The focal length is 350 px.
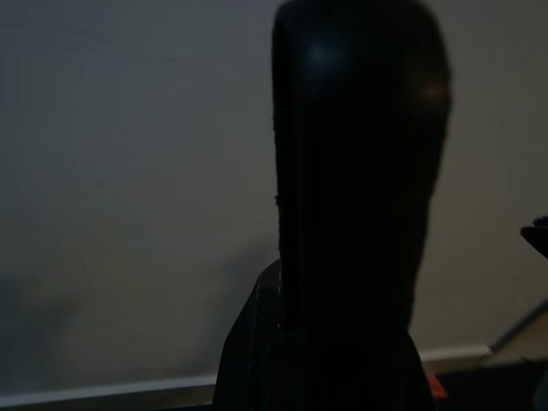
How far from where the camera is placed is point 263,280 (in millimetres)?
88

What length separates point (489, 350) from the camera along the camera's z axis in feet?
2.774

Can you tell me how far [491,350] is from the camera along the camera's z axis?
33.52 inches

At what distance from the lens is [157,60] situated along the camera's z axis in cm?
27.8

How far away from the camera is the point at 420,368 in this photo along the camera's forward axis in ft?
0.250
